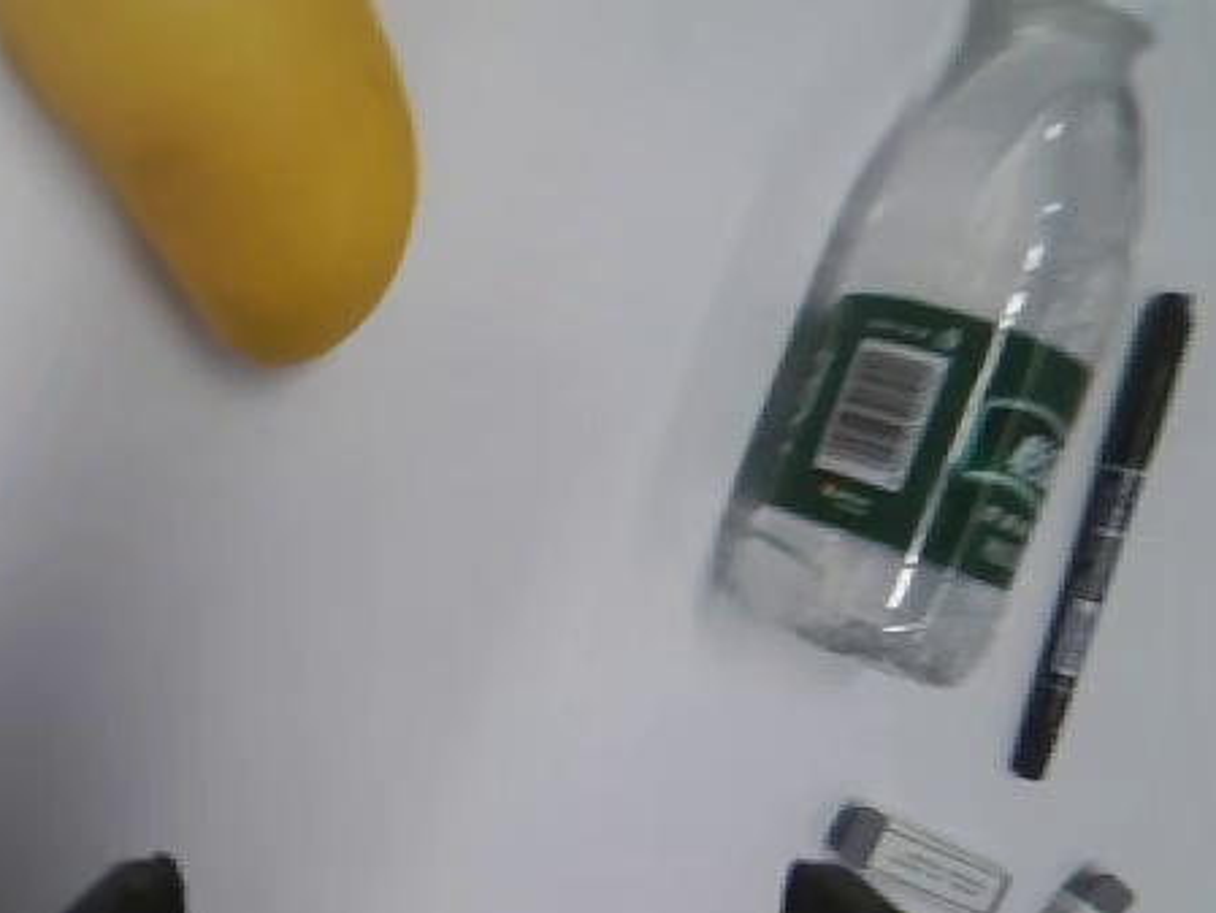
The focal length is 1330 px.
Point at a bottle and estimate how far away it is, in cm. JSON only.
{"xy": [970, 285], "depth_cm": 28.7}
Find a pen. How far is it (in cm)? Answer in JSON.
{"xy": [1163, 337], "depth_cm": 35.8}
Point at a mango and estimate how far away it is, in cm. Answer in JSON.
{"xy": [247, 123], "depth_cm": 23.3}
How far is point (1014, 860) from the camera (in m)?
0.392
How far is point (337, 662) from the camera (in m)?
0.310
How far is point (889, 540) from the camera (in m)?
0.292
